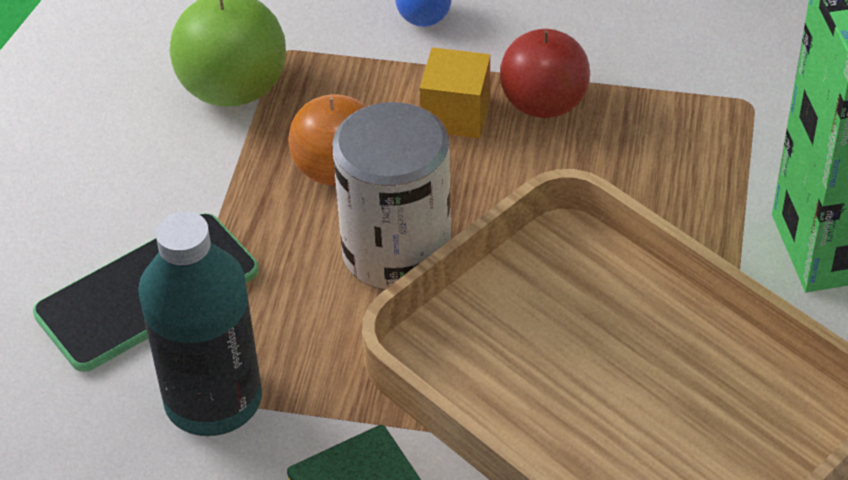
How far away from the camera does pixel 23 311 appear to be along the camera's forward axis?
121.5 cm

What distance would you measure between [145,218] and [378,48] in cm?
23.2

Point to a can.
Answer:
(391, 190)

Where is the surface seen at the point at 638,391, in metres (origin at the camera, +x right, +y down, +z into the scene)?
(0.135, 0.096, 1.154)

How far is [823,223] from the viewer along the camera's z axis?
3.796 ft

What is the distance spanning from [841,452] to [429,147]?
313 millimetres

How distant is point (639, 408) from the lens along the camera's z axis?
1145 millimetres

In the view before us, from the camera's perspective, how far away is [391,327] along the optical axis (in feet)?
3.904

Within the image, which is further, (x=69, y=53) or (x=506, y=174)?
(x=69, y=53)

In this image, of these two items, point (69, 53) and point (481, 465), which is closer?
point (481, 465)

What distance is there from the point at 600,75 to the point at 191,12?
30.3 centimetres

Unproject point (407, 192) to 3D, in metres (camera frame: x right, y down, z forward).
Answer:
(-0.010, -0.030, 1.144)

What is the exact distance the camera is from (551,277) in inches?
47.97

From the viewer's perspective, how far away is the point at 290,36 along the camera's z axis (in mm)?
1389

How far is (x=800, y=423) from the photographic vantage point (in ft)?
3.721

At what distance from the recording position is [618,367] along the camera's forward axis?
1167 millimetres

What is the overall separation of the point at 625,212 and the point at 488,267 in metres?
0.099

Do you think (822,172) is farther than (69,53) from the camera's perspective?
No
